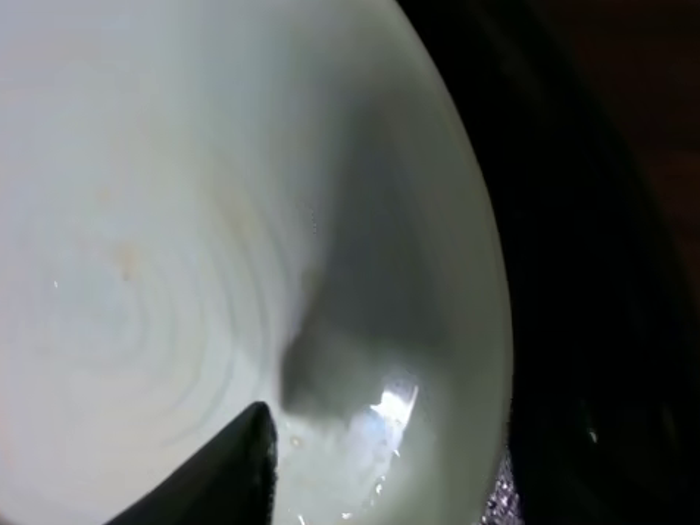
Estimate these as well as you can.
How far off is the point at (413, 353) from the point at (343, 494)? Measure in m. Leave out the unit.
0.041

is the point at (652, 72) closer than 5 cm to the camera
no

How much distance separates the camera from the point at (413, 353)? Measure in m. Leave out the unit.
0.098

